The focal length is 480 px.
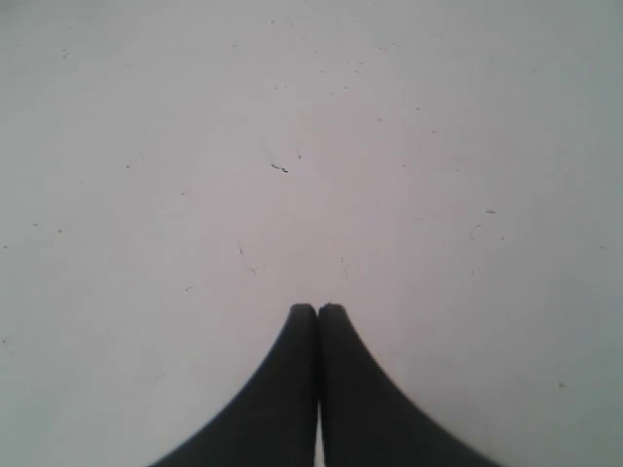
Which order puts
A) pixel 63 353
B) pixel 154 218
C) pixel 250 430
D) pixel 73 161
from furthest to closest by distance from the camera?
pixel 73 161 → pixel 154 218 → pixel 63 353 → pixel 250 430

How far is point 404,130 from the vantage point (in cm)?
33.6

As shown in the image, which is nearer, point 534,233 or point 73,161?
point 534,233

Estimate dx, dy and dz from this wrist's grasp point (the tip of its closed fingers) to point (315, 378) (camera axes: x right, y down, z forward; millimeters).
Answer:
(-1, -1, -31)

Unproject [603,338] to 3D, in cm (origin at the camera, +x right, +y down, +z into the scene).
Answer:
(13.6, 5.8, 22.4)

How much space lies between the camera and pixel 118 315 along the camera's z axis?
0.833 ft

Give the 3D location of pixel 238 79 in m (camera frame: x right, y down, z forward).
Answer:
(-0.057, -0.107, 0.389)

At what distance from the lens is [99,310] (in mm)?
257

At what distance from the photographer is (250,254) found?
0.272m

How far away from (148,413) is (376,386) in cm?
17.4

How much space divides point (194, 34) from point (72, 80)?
11.2 centimetres

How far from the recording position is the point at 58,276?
27.3 centimetres

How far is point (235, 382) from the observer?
8.80 inches

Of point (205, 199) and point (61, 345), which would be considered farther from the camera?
point (205, 199)

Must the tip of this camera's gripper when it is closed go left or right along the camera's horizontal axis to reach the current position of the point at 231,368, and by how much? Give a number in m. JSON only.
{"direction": "left", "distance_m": 0.039}

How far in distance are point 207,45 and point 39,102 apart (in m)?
0.145

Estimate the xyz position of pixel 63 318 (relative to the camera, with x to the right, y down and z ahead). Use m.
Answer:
(-0.130, 0.056, 0.256)

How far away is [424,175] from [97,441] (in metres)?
0.227

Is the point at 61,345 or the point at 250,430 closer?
the point at 250,430

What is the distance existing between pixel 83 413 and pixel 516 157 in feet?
0.933

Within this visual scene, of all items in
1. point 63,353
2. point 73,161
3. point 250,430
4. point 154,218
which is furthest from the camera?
point 73,161

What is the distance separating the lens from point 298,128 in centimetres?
34.4

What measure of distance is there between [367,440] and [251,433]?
0.052 feet

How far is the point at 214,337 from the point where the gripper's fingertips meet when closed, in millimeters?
133

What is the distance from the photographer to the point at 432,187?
0.978 feet

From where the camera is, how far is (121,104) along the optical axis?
0.377m

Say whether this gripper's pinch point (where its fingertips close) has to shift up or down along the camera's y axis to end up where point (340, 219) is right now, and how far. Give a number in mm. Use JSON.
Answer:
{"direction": "up", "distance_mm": 27}
